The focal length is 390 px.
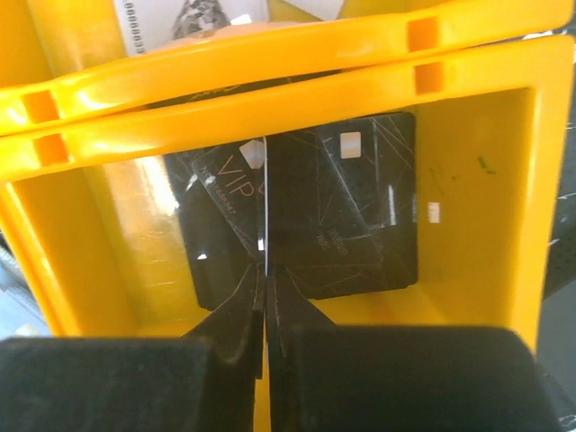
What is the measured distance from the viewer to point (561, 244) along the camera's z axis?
0.634ft

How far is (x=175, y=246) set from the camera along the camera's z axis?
182 millimetres

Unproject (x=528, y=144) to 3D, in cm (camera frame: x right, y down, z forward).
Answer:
(5.9, -1.8, 9.8)

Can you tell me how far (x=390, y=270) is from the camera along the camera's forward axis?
19.2 centimetres

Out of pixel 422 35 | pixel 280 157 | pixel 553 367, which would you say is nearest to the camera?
pixel 422 35

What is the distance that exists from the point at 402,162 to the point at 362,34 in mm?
95

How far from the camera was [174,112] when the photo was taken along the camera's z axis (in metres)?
0.089

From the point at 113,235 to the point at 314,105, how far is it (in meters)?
0.127

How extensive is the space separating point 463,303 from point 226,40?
0.121 meters

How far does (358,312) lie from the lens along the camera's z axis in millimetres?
187

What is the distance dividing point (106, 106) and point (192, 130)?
20mm

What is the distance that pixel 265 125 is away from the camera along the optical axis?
0.091 m

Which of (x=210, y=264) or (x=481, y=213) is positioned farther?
(x=210, y=264)

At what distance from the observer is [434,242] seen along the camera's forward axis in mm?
165

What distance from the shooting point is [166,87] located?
87mm

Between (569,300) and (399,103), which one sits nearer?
(399,103)

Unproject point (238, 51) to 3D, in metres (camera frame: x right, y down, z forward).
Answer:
(-0.011, -0.036, 0.086)
